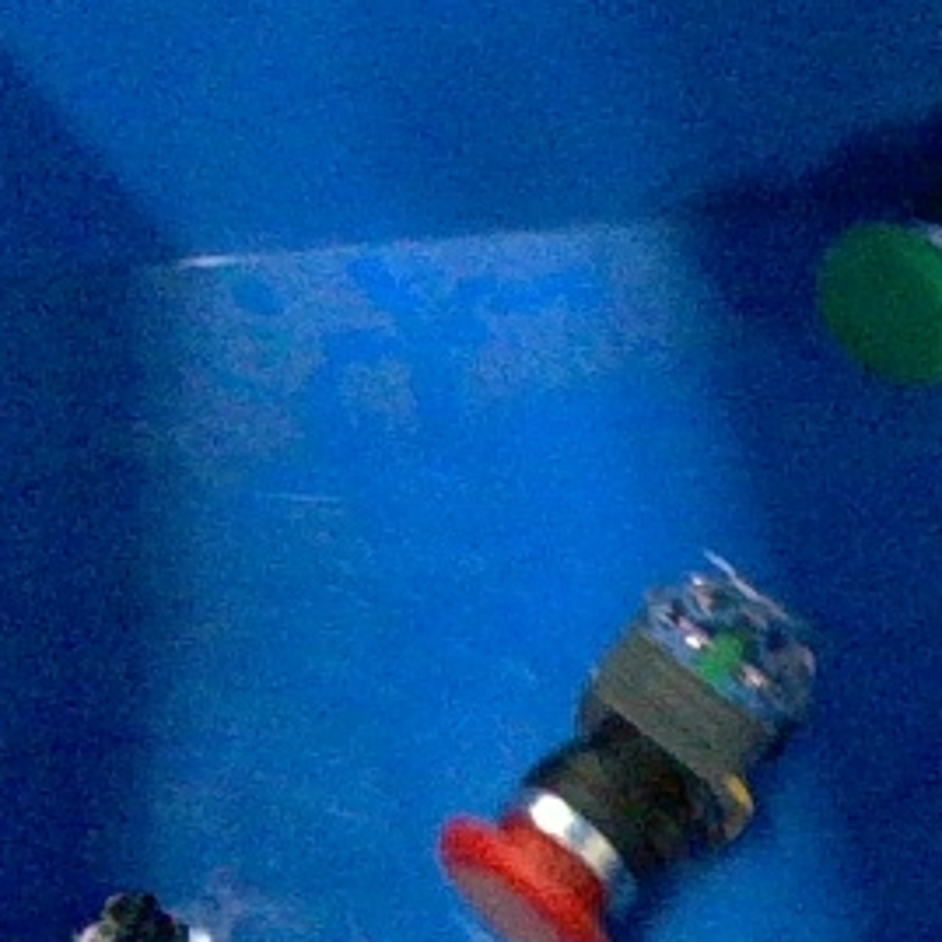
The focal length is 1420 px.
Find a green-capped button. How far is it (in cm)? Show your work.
Pixel: (905, 302)
Endpoints: (898, 222), (898, 383)
Size in pixels = 383 - 222 = 161 px
Actual size ≈ 3.3 cm
Depth = focal length × actual size / size in pixels = 1420 × 3.3 / 161 = 29.1 cm
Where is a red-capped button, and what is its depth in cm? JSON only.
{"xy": [632, 775], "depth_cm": 23.9}
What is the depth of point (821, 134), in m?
0.32
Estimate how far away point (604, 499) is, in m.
0.30
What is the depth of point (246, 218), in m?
0.31
